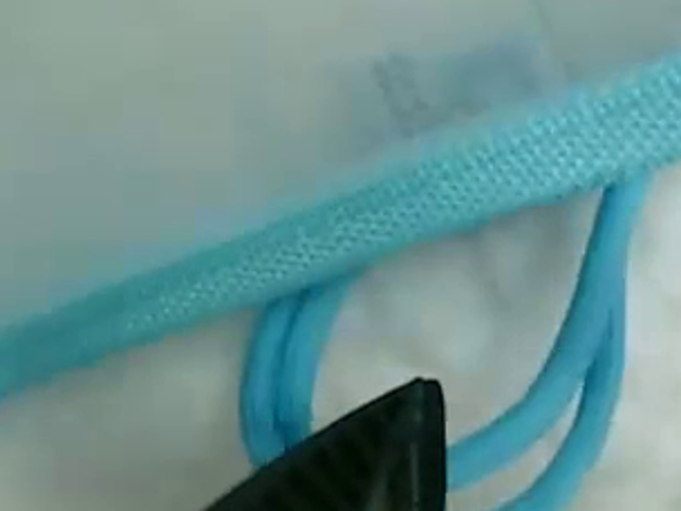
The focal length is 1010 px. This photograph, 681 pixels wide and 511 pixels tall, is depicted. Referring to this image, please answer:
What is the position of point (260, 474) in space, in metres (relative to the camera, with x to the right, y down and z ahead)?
(-0.009, 0.025, 0.118)

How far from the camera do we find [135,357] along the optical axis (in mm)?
192

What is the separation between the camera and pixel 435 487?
13.4 cm

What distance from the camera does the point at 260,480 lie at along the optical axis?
11.7 cm

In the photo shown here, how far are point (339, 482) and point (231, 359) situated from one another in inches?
2.90

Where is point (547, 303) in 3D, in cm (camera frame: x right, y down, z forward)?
(3.5, 0.8, 17.0)

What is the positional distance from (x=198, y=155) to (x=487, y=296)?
5.7cm

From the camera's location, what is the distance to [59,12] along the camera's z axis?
0.184 metres

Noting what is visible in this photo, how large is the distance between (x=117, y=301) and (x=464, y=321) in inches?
2.33

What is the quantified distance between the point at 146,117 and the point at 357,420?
81 millimetres

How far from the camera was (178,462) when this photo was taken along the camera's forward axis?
7.69 inches

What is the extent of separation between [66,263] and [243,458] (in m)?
0.048

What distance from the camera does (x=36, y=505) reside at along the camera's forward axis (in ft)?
0.677

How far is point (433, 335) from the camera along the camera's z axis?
17.7 centimetres

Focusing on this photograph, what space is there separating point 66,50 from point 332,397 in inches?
2.99

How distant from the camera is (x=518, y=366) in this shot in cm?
17.4

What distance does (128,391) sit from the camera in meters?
0.194

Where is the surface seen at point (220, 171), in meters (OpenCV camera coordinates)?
(-0.021, -0.015, 0.185)
